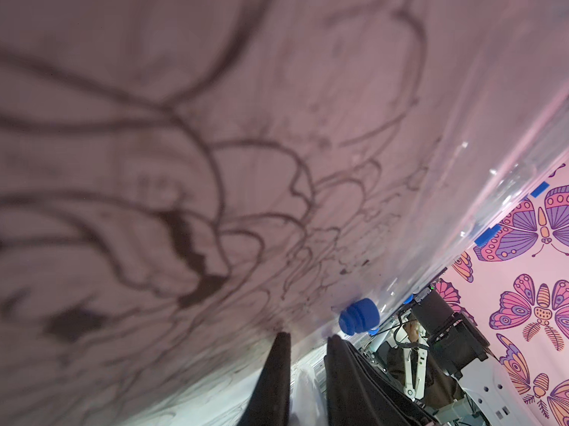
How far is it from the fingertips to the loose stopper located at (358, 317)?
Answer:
Roughly 5.1 cm.
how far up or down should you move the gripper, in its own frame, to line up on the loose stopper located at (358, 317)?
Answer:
Down 2.6 cm.
